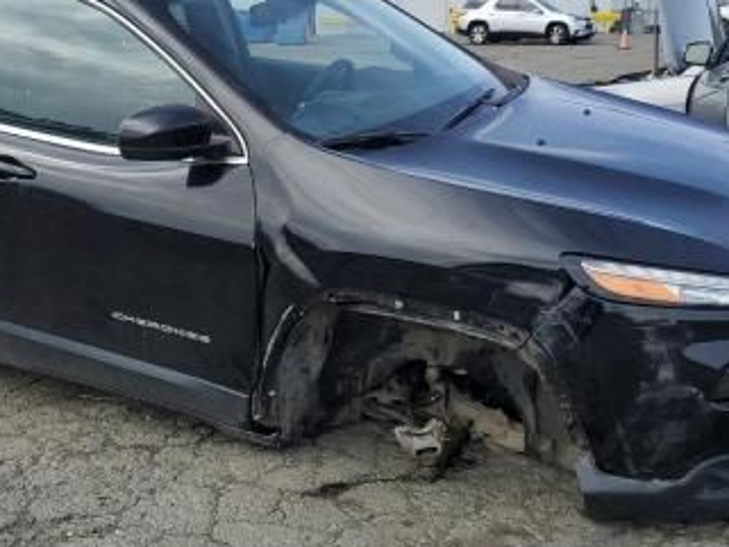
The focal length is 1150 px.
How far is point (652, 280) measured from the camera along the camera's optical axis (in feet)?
10.1

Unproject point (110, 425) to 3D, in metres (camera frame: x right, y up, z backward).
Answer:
(-0.91, -0.54, -4.05)

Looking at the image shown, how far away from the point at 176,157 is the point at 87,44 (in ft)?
2.01

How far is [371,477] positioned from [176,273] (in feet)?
2.98

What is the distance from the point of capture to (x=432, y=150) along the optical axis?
347cm

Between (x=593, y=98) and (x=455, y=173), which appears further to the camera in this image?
(x=593, y=98)

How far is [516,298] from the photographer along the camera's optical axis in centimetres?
311

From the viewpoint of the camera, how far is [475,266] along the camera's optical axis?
3136 mm

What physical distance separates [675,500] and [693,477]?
0.08 meters

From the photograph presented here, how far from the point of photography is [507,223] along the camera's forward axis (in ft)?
10.3

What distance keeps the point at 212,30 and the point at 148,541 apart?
1.62m

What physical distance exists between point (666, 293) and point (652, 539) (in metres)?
0.77

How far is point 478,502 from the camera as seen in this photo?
356 cm

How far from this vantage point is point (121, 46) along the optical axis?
144 inches

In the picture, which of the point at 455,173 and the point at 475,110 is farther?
the point at 475,110

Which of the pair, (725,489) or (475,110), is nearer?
(725,489)

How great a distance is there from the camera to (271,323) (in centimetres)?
342

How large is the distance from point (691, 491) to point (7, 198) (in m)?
2.30

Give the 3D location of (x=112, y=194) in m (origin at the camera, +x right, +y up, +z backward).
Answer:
(-0.79, 0.25, -3.58)

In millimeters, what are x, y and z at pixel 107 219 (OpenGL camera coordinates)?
(-808, 172, -3584)

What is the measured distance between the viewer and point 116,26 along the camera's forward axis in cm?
366
